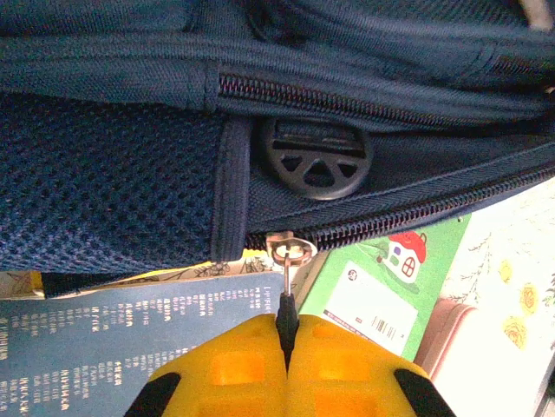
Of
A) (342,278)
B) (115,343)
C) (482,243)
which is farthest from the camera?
(482,243)

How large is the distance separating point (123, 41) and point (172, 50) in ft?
0.037

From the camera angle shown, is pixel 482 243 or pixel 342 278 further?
pixel 482 243

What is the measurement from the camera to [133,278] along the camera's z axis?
0.520ft

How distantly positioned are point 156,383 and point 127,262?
33 millimetres

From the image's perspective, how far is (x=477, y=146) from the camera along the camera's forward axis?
0.345 ft

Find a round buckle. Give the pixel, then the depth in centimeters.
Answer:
(314,161), 8.9 centimeters

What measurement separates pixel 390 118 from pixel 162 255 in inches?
2.94

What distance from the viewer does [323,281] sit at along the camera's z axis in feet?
0.652

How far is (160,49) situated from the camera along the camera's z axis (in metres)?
0.082

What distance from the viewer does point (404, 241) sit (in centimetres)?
22.5

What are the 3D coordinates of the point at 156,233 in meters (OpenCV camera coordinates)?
(-0.030, 0.006, 0.081)

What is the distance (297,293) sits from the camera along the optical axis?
0.202m

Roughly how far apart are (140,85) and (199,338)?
12.8cm

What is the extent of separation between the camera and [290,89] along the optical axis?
9.0cm

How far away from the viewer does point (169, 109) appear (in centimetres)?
9.1

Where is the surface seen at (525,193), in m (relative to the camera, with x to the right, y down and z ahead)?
(0.230, -0.015, 0.314)

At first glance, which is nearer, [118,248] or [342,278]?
[118,248]
